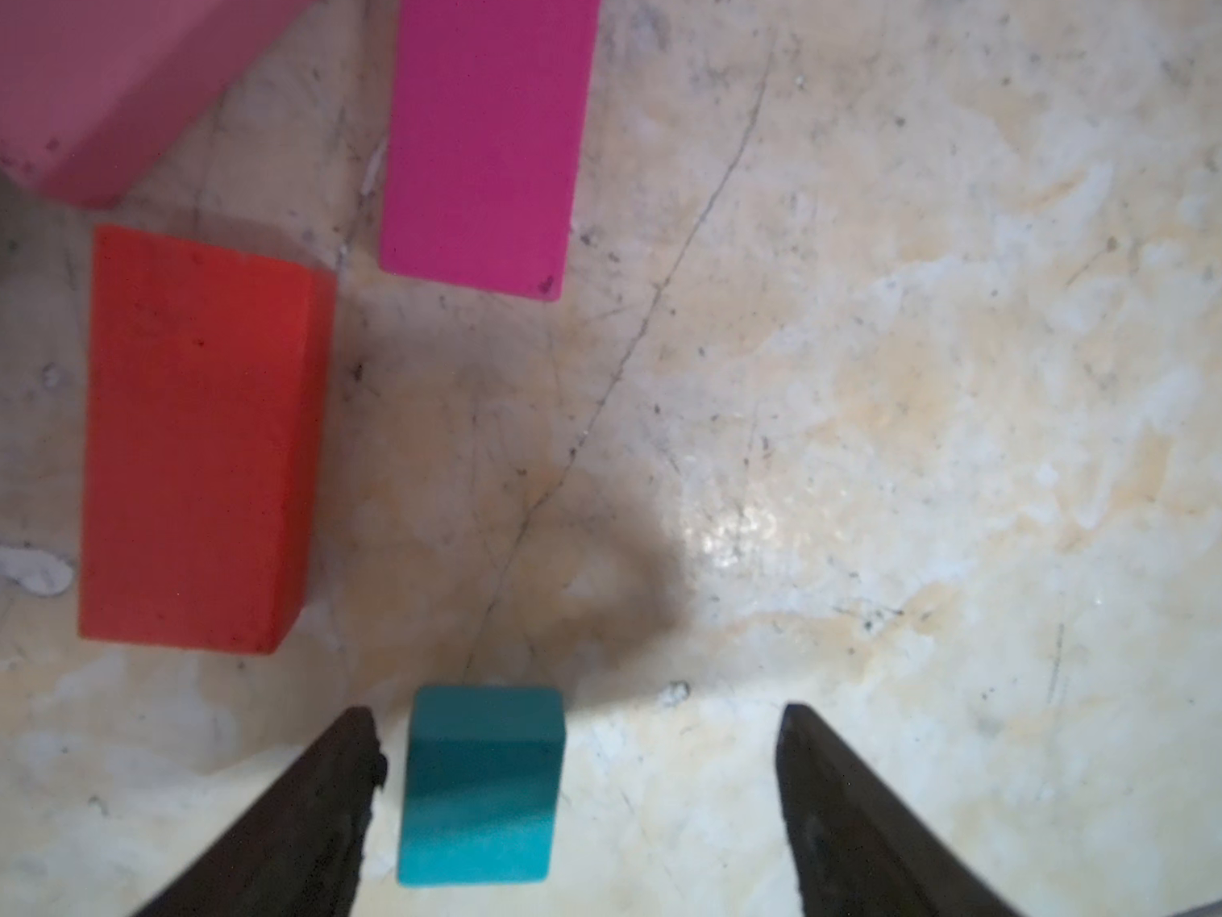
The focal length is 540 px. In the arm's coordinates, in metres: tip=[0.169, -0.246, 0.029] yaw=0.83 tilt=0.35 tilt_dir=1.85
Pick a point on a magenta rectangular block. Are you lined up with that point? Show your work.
Magenta rectangular block: at (486, 117)
Spot straight below the gripper: (553, 662)
Gap right in the picture ≈ -0.011 m
Gap up in the picture ≈ 0.095 m
Picture right, in the arm's axes = (cos(yaw), sin(yaw)) = (cos(0.83), sin(0.83)) = (0.675, 0.738)
Picture up, in the arm's axes = (-sin(yaw), cos(yaw)) = (-0.738, 0.675)
Move = gap right × picture right + gap up × picture up = -0.011 × (0.675, 0.738) + 0.095 × (-0.738, 0.675) = (-0.078, 0.056) m
Goal = tip + move = (0.169, -0.246) + (-0.078, 0.056) = (0.091, -0.190) m
Distance to move = √((-0.078)² + 0.056²) = 0.096 m
Lined up (within 0.02 m)? 0.096 ≥ 0.02, so no
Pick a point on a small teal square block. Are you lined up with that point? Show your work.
Small teal square block: at (480, 788)
Spot straight below the gripper: (553, 662)
Gap right in the picture ≈ -0.016 m
Gap up in the picture ≈ -0.013 m
Picture right, in the arm's axes = (cos(yaw), sin(yaw)) = (cos(0.83), sin(0.83)) = (0.675, 0.738)
Picture up, in the arm's axes = (-sin(yaw), cos(yaw)) = (-0.738, 0.675)
Move = gap right × picture right + gap up × picture up = -0.016 × (0.675, 0.738) + (-0.013) × (-0.738, 0.675) = (-0.001, -0.021) m
Goal = tip + move = (0.169, -0.246) + (-0.001, -0.021) = (0.168, -0.267) m
Distance to move = √((-0.001)² + (-0.021)²) = 0.021 m
Lined up (within 0.02 m)? 0.021 ≥ 0.02, so no
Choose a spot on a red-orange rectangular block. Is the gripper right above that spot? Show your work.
Red-orange rectangular block: at (203, 444)
Spot straight below the gripper: (553, 662)
Gap right in the picture ≈ -0.055 m
Gap up in the picture ≈ 0.050 m
Picture right, in the arm's axes = (cos(yaw), sin(yaw)) = (cos(0.83), sin(0.83)) = (0.675, 0.738)
Picture up, in the arm's axes = (-sin(yaw), cos(yaw)) = (-0.738, 0.675)
Move = gap right × picture right + gap up × picture up = -0.055 × (0.675, 0.738) + 0.050 × (-0.738, 0.675) = (-0.074, -0.007) m
Goal = tip + move = (0.169, -0.246) + (-0.074, -0.007) = (0.095, -0.253) m
Distance to move = √((-0.074)² + (-0.007)²) = 0.074 m
Lined up (within 0.02 m)? 0.074 ≥ 0.02, so no
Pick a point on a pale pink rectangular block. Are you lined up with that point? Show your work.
Pale pink rectangular block: at (66, 57)
Spot straight below the gripper: (553, 662)
Gap right in the picture ≈ -0.066 m
Gap up in the picture ≈ 0.098 m
Picture right, in the arm's axes = (cos(yaw), sin(yaw)) = (cos(0.83), sin(0.83)) = (0.675, 0.738)
Picture up, in the arm's axes = (-sin(yaw), cos(yaw)) = (-0.738, 0.675)
Move = gap right × picture right + gap up × picture up = -0.066 × (0.675, 0.738) + 0.098 × (-0.738, 0.675) = (-0.117, 0.017) m
Goal = tip + move = (0.169, -0.246) + (-0.117, 0.017) = (0.052, -0.229) m
Distance to move = √((-0.117)² + 0.017²) = 0.118 m
Lined up (within 0.02 m)? 0.118 ≥ 0.02, so no
